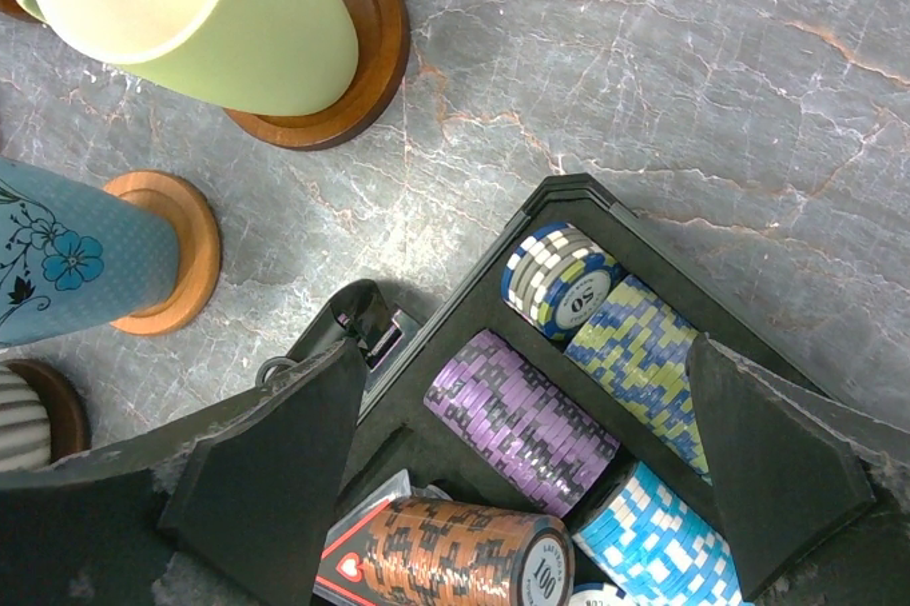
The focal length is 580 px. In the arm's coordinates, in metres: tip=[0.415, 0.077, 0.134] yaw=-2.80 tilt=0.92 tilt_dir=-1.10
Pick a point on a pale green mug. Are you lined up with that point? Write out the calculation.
Pale green mug: pixel (231, 32)
Going straight down, the gripper lands at: (559, 335)
Offset right in the image ≈ -0.107 m
Offset up in the image ≈ 0.105 m
Image right, in the arm's axes = (cos(yaw), sin(yaw)) = (cos(-2.80), sin(-2.80)) = (-0.942, -0.335)
Image up, in the arm's axes = (-sin(yaw), cos(yaw)) = (0.335, -0.942)
Move = offset right * image right + offset up * image up = -0.107 * (-0.942, -0.335) + 0.105 * (0.335, -0.942) = (0.136, -0.063) m
Goal = tip + move = (0.415, 0.077) + (0.136, -0.063) = (0.551, 0.014) m
Length of the move = sqrt(0.136^2 + (-0.063)^2) = 0.150 m
Lined up (within 0.02 m)? 0.150 >= 0.02, so no
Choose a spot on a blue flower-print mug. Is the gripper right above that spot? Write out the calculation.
Blue flower-print mug: pixel (71, 252)
Going straight down, the gripper lands at: (559, 335)
Offset right in the image ≈ -0.197 m
Offset up in the image ≈ 0.033 m
Image right, in the arm's axes = (cos(yaw), sin(yaw)) = (cos(-2.80), sin(-2.80)) = (-0.942, -0.335)
Image up, in the arm's axes = (-sin(yaw), cos(yaw)) = (0.335, -0.942)
Move = offset right * image right + offset up * image up = -0.197 * (-0.942, -0.335) + 0.033 * (0.335, -0.942) = (0.197, 0.035) m
Goal = tip + move = (0.415, 0.077) + (0.197, 0.035) = (0.612, 0.112) m
Length of the move = sqrt(0.197^2 + 0.035^2) = 0.200 m
Lined up (within 0.02 m)? 0.200 >= 0.02, so no
